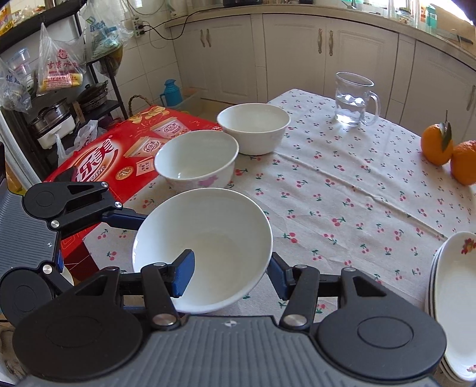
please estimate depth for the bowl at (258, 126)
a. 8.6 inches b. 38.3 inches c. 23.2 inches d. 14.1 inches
d
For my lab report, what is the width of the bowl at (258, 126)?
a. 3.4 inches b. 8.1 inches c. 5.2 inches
a
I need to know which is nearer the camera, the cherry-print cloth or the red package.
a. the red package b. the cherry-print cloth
b
